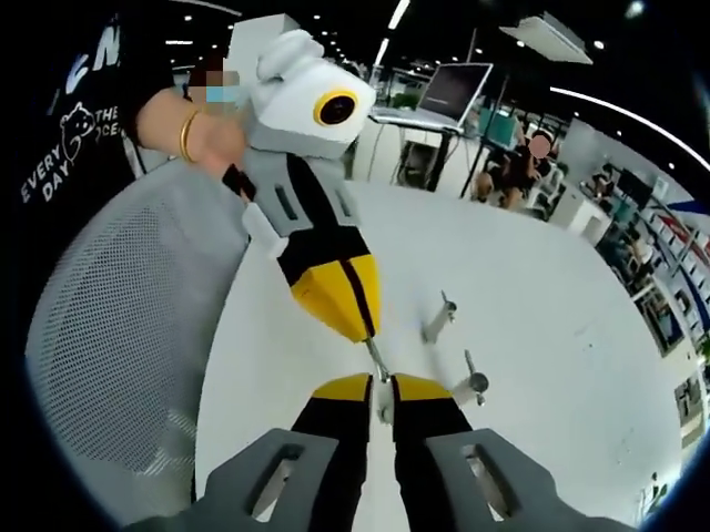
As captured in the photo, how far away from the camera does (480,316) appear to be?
0.961ft

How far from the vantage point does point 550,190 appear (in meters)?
2.52

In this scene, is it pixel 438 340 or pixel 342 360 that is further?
pixel 438 340

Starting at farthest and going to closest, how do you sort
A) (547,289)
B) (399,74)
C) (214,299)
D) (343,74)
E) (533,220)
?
(399,74), (533,220), (547,289), (214,299), (343,74)

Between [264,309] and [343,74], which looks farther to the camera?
[264,309]

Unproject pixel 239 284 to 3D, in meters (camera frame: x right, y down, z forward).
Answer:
(-0.164, 0.018, 0.263)

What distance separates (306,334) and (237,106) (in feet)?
0.71

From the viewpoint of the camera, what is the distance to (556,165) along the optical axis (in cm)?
237.9

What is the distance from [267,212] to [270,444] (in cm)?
10.2

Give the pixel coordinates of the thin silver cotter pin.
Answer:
[377,356]

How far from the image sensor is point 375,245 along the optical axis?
36.5 cm

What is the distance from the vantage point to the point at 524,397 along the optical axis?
20.5 cm

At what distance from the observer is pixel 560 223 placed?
2.40 metres

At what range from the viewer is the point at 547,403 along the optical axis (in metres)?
0.20

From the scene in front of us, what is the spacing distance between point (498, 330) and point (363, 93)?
30.9 cm

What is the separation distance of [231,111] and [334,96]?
0.08m

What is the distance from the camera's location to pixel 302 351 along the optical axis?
0.22 metres

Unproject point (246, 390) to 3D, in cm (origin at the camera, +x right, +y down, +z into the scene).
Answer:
(-11.4, 11.2, 17.6)
